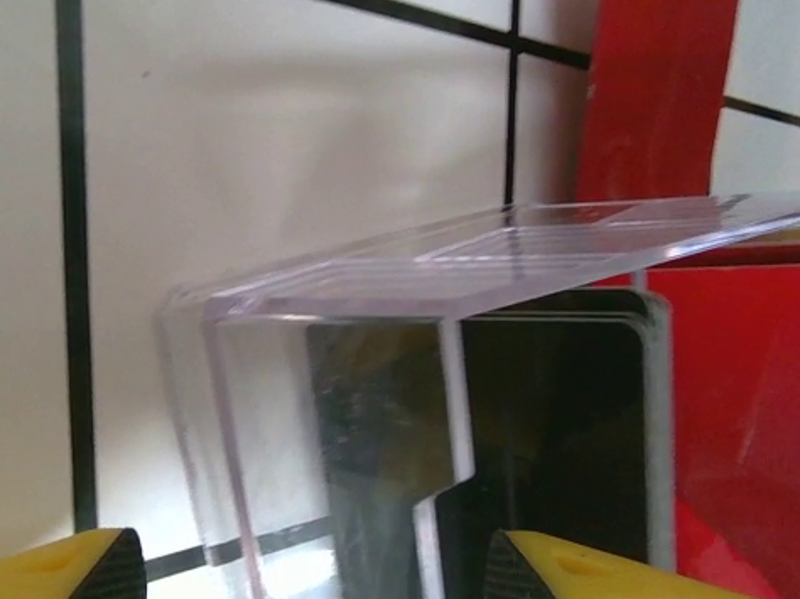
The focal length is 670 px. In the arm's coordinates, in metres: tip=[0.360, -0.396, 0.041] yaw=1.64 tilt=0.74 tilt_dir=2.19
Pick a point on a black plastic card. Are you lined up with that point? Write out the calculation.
Black plastic card: pixel (554, 464)
Where the gripper would land if lowered vertically: (212, 499)
Offset right in the picture ~ 0.029 m
Offset up in the picture ~ 0.013 m
Picture right, in the arm's axes = (cos(yaw), sin(yaw)) = (cos(1.64), sin(1.64)) = (-0.069, 0.998)
Picture up, in the arm's axes = (-sin(yaw), cos(yaw)) = (-0.998, -0.069)
Move = offset right * picture right + offset up * picture up = 0.029 * (-0.069, 0.998) + 0.013 * (-0.998, -0.069) = (-0.015, 0.028) m
New position = tip + move = (0.360, -0.396) + (-0.015, 0.028) = (0.345, -0.368) m
Distance to move = sqrt((-0.015)**2 + 0.028**2) = 0.032 m
Lined up (within 0.02 m)? 0.032 >= 0.02, so no
